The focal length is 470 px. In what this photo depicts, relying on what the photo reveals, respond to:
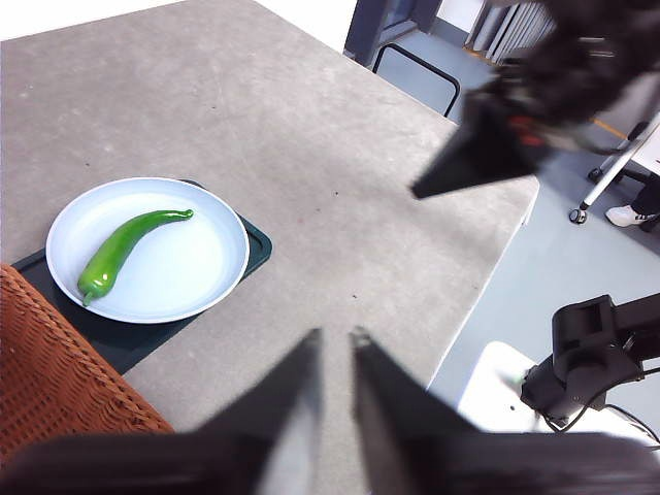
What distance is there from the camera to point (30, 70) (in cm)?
66.7

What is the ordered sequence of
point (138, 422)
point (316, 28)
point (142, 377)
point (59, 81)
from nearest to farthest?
point (138, 422) < point (142, 377) < point (59, 81) < point (316, 28)

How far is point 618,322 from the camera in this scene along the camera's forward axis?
44.7 cm

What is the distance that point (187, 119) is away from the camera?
2.306 feet

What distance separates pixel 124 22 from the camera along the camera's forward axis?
2.701 feet

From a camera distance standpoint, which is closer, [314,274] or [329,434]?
[329,434]

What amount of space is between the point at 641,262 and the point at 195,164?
2.264 m

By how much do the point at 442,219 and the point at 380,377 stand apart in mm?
651

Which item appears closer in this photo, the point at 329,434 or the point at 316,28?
the point at 329,434

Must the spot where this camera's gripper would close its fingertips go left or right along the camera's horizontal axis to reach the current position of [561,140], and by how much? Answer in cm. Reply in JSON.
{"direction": "right", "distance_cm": 14.2}

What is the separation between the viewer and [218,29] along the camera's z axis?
2.966 ft

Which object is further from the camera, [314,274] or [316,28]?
[316,28]

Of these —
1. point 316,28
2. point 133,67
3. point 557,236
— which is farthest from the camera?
point 557,236

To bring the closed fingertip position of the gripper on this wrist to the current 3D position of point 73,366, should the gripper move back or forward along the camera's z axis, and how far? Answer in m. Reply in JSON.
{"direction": "forward", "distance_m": 0.241}

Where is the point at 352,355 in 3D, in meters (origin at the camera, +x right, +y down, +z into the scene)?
(0.016, 0.118, 0.517)

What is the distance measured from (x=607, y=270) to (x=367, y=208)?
5.981 feet

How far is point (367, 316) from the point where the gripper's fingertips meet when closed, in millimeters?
432

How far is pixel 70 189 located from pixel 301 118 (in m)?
0.378

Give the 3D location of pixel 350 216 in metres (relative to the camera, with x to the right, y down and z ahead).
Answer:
(0.018, -0.046, 0.668)

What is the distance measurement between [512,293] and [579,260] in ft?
1.600

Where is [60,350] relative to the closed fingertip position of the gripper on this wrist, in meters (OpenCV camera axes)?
(-0.222, 0.055, 0.245)

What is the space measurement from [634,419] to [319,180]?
504 mm

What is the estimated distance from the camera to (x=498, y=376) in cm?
55.5

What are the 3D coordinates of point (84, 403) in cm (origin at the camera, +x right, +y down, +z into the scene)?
(-20.5, 12.6, 38.1)

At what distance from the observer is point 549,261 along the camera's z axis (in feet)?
6.599

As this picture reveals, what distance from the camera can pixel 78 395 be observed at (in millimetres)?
380

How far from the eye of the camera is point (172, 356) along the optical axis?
458 millimetres
